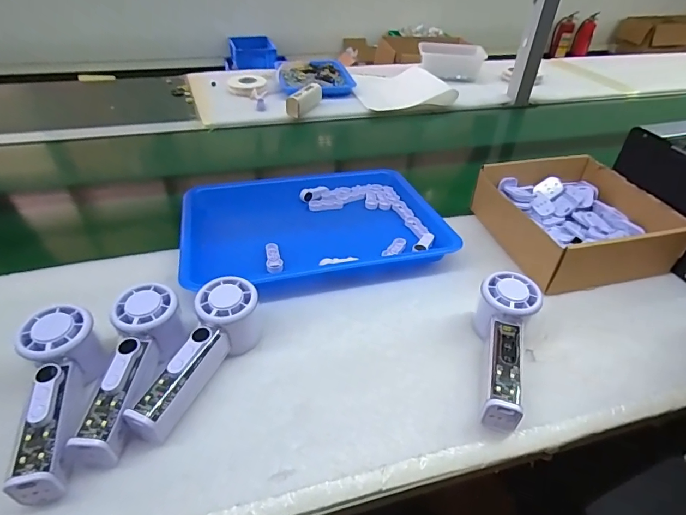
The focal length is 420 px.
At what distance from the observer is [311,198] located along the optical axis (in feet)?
2.119

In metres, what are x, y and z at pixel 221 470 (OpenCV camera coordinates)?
(-0.096, 0.167, 0.333)

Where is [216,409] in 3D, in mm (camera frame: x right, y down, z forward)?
(-110, 133, 370)

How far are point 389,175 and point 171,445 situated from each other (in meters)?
0.486

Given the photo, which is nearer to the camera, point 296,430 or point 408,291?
point 296,430

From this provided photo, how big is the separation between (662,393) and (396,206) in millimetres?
383

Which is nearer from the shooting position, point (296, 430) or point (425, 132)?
point (296, 430)

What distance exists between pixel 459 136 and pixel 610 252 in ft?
2.203

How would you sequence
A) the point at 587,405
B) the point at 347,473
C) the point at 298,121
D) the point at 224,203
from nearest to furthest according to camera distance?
1. the point at 347,473
2. the point at 587,405
3. the point at 224,203
4. the point at 298,121

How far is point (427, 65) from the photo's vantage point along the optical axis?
1091 millimetres

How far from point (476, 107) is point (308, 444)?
902 mm

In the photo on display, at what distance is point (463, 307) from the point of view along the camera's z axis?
0.480m

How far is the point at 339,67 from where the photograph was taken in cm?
110.3

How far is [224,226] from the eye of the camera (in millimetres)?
571

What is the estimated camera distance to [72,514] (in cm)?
30.5

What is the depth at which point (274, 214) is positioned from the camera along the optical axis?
61.7 cm

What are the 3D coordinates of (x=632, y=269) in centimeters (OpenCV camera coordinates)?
(35.2, 1.5, 51.6)

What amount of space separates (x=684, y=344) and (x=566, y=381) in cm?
15.4

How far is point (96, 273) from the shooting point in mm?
527

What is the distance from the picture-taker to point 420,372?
414 mm

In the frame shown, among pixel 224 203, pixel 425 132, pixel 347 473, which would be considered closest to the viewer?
pixel 347 473

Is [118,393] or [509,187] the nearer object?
[118,393]

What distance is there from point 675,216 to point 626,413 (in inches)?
11.15
